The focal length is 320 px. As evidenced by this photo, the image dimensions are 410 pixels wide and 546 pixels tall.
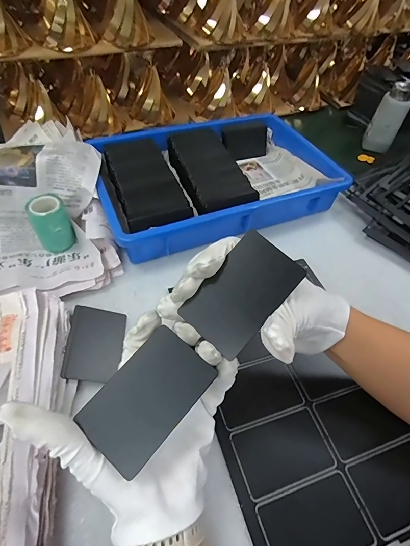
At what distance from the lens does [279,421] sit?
1.052 ft

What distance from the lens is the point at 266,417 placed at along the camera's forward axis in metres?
0.323

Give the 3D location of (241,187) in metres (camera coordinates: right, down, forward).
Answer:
(0.055, -0.130, 0.484)

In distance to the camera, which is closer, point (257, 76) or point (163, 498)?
point (163, 498)

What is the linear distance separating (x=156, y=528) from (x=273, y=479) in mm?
129

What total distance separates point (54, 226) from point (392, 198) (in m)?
0.485

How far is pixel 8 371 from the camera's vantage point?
28.4 centimetres

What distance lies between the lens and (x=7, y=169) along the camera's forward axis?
403 millimetres

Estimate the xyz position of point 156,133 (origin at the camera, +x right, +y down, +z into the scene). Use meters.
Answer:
(-0.083, -0.239, 0.548)

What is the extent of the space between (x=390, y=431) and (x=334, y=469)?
3.03 inches

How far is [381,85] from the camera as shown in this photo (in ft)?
2.166

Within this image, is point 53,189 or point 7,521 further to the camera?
point 53,189

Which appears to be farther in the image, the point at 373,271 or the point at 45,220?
the point at 373,271

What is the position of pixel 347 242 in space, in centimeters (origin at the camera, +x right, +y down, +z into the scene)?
(21.4, -4.6, 48.0)

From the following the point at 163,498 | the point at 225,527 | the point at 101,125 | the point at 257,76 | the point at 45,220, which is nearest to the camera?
the point at 163,498

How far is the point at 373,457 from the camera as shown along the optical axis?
30.7cm

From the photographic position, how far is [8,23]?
47.5 cm

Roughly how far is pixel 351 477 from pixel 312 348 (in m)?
0.130

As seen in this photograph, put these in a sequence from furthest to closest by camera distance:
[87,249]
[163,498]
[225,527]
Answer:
[87,249] > [225,527] > [163,498]

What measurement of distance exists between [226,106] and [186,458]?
0.675 metres

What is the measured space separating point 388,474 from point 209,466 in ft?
0.552

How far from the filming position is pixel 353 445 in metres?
0.312

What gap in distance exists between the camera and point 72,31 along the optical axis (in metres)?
0.511
